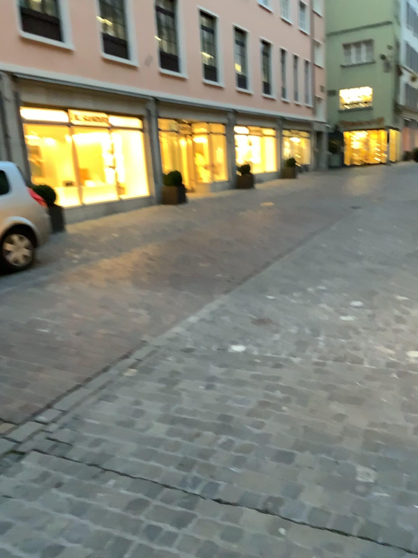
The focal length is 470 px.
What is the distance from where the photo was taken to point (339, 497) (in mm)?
1791

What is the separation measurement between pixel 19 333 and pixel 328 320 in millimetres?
2504

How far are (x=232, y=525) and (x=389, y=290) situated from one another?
2982 mm

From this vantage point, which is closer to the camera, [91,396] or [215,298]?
[91,396]

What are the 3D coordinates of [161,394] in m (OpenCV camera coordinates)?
(-0.28, 0.72, 2.74)

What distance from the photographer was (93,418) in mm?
2543

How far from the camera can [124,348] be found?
3.47m

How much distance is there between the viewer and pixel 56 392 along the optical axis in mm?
2879

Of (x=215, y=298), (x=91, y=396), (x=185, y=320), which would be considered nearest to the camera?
(x=91, y=396)

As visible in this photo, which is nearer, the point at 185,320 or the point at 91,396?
the point at 91,396

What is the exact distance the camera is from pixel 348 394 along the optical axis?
2.53 metres

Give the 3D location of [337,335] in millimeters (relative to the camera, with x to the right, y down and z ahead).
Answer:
(920, 446, 3311)

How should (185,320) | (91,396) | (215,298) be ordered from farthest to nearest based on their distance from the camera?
(215,298) → (185,320) → (91,396)

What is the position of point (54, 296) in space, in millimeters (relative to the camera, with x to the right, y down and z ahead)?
(-1565, 240, 4742)

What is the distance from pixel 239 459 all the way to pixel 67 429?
0.96 metres

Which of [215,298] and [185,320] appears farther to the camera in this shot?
[215,298]

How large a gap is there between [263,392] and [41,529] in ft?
4.34

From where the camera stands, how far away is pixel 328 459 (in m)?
2.01

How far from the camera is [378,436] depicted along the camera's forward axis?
214cm

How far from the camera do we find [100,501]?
1898 mm

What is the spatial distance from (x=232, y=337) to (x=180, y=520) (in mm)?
1824

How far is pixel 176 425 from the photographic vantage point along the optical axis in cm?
240

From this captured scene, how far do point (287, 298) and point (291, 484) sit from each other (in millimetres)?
2496
